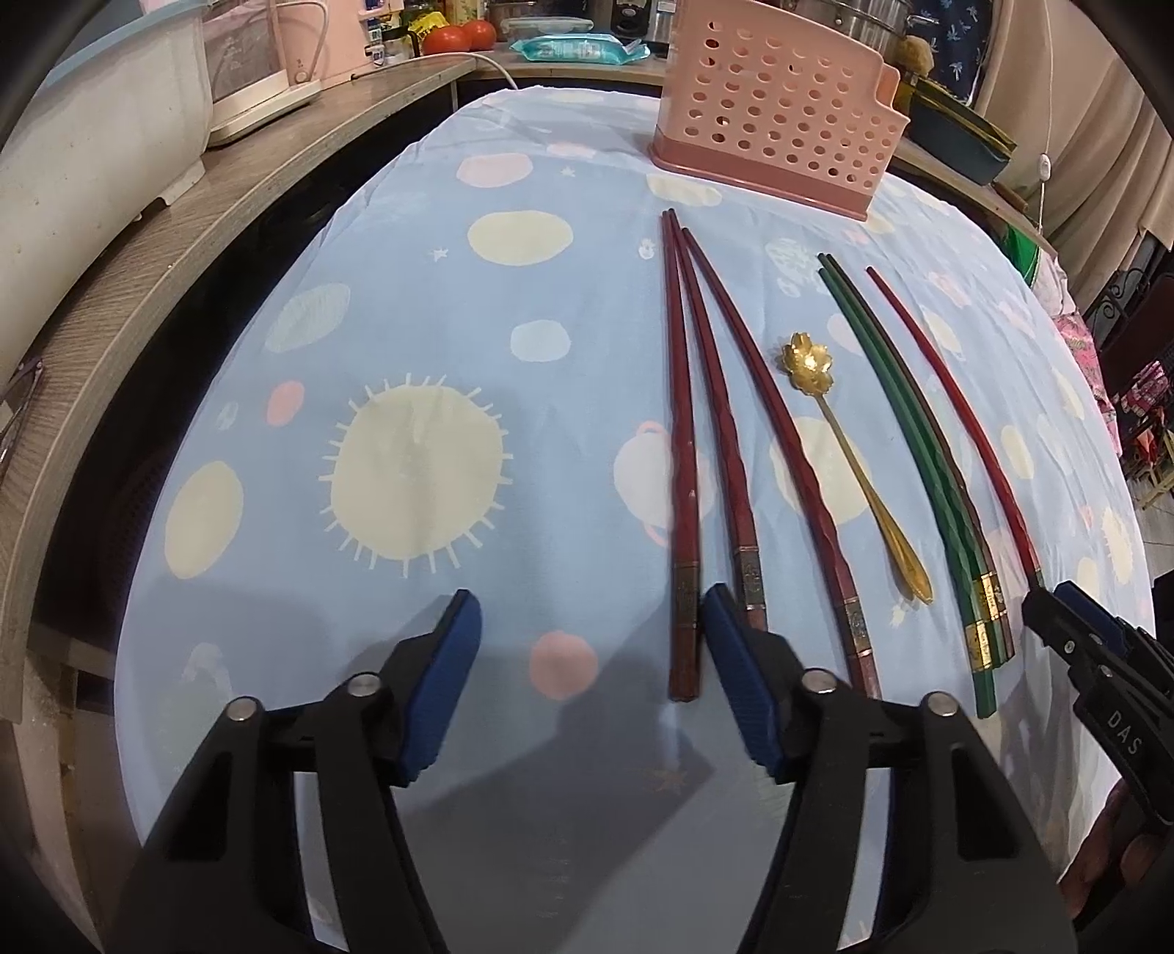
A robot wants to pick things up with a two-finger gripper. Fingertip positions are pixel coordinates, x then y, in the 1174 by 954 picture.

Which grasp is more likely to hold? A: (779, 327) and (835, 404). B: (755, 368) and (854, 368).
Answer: B

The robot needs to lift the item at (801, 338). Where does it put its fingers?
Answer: [[763, 362], [844, 364]]

